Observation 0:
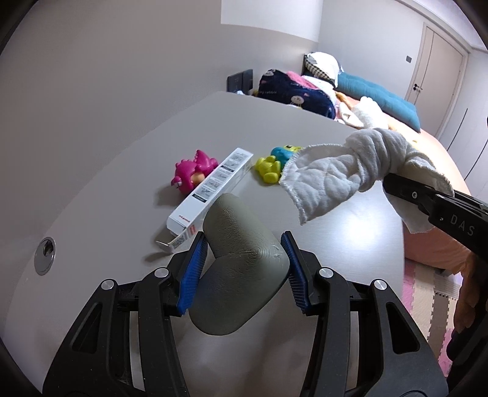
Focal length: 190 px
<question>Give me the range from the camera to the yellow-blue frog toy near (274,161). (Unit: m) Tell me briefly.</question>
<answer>Roughly 0.259 m from the viewpoint.</answer>
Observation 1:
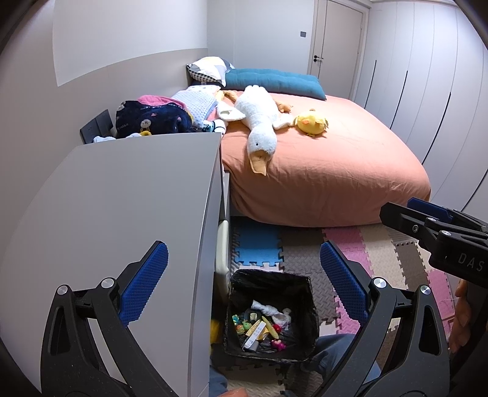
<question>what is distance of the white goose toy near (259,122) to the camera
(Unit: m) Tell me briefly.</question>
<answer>0.919 m.</answer>
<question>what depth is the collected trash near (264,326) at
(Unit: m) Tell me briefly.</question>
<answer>Close to 0.680 m.</answer>
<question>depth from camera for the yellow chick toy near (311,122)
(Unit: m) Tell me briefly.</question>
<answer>About 1.017 m from the camera.</answer>
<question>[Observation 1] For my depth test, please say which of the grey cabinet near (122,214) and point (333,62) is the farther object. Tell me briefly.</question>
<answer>Probably point (333,62).</answer>
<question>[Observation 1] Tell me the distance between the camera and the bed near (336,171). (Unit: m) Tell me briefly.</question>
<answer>Its depth is about 0.859 m.</answer>
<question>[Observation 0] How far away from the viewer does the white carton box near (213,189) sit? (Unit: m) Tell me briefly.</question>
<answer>It's 0.209 m away.</answer>
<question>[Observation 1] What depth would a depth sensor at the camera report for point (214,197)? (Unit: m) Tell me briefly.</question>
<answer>Approximately 0.350 m.</answer>
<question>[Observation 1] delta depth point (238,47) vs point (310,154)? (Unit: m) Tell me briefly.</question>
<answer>Point (238,47) is farther by 1.230 m.</answer>
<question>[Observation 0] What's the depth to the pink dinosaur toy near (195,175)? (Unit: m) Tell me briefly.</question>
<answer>Close to 0.218 m.</answer>
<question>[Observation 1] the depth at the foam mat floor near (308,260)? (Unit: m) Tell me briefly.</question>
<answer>Estimated at 0.972 m.</answer>
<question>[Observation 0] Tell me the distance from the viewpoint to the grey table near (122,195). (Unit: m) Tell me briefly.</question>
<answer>Estimated at 0.229 m.</answer>
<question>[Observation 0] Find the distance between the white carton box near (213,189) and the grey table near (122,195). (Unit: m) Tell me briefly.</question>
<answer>Best guess: 0.143 m.</answer>
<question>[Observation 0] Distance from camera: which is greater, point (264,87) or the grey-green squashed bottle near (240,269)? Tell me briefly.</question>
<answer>Point (264,87), it's more distant.</answer>
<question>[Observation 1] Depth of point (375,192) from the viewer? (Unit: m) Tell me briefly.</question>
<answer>Its depth is about 0.894 m.</answer>
